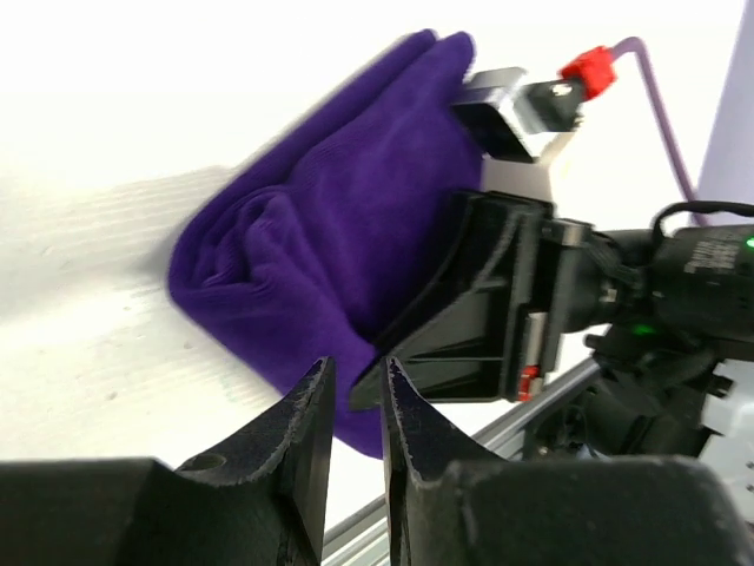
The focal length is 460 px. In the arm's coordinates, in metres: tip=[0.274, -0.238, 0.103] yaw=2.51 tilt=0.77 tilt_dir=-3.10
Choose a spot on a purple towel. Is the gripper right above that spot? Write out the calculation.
Purple towel: pixel (304, 256)
Going straight down, the gripper lands at: (288, 309)
Error right in the image: about 0.017 m
Error up in the image: about 0.015 m
Image right, in the arm's axes = (cos(yaw), sin(yaw)) = (cos(2.51), sin(2.51)) = (-0.807, 0.590)
Image up, in the arm's axes = (-sin(yaw), cos(yaw)) = (-0.590, -0.807)
Move = error right * image right + error up * image up = 0.017 * (-0.807, 0.590) + 0.015 * (-0.590, -0.807) = (-0.023, -0.002) m
New position = tip + move = (0.274, -0.238) + (-0.023, -0.002) = (0.251, -0.240) m
Distance to move = sqrt((-0.023)^2 + (-0.002)^2) = 0.023 m
Lined up (within 0.02 m)? 0.023 >= 0.02, so no
